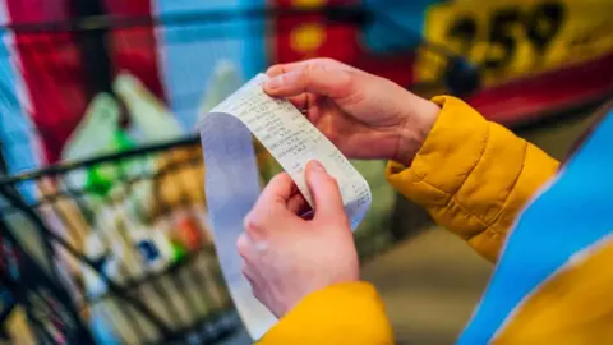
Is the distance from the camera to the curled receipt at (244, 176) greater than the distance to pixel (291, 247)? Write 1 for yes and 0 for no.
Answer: 1
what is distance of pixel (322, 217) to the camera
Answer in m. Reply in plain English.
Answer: In camera coordinates, pixel (322, 217) has a depth of 0.670 meters.
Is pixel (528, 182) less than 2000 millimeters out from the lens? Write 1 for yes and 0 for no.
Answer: 1
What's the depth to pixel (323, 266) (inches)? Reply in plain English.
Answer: Pixel (323, 266) lies at roughly 25.2 inches from the camera.
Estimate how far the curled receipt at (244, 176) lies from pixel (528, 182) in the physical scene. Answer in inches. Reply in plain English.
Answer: The distance separating pixel (528, 182) and the curled receipt at (244, 176) is roughly 10.1 inches.
